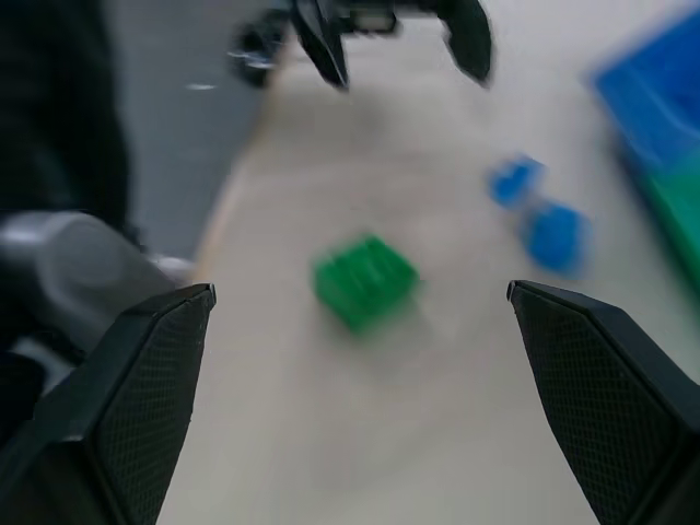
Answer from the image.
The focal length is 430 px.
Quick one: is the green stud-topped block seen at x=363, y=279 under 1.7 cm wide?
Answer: Nope
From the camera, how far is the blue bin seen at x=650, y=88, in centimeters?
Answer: 24.4 cm
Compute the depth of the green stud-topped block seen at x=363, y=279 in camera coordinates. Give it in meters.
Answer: 0.182 m
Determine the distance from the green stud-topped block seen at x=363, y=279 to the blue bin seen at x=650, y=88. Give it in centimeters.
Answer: 20.7 cm
